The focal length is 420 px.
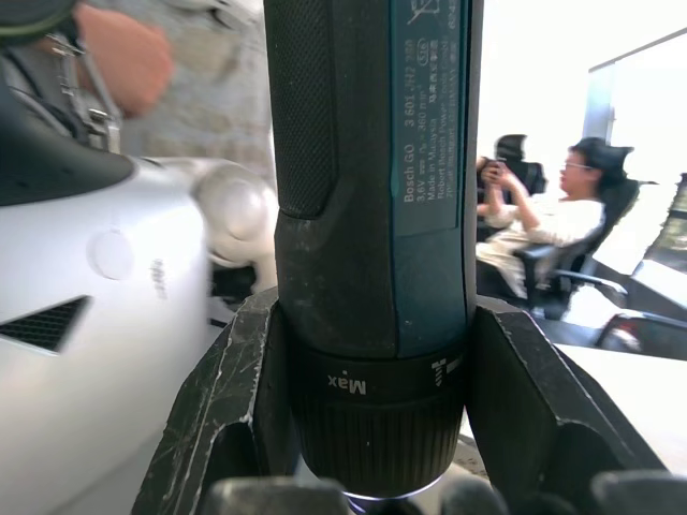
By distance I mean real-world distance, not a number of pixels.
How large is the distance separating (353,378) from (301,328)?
0.042 feet

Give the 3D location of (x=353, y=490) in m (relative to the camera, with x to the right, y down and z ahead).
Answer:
(0.001, 0.049, 0.085)

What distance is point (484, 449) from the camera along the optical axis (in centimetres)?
8.0

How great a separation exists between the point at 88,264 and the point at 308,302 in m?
0.122

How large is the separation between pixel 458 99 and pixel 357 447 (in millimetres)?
65

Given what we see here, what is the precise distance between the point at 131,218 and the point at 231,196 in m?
0.093

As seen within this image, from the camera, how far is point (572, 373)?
0.063 m

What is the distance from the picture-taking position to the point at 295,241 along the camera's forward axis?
7.2cm

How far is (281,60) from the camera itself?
6.6 centimetres

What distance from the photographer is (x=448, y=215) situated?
0.226 ft

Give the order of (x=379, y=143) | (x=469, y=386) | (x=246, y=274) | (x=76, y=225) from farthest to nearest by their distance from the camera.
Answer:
1. (x=246, y=274)
2. (x=76, y=225)
3. (x=469, y=386)
4. (x=379, y=143)

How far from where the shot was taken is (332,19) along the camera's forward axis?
2.34 inches

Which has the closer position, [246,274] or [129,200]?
[129,200]

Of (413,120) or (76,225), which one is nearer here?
(413,120)

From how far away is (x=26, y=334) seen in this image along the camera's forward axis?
5.37 inches

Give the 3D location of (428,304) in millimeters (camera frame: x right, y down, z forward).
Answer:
(14, 9, 72)

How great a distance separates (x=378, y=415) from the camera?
7.7 cm
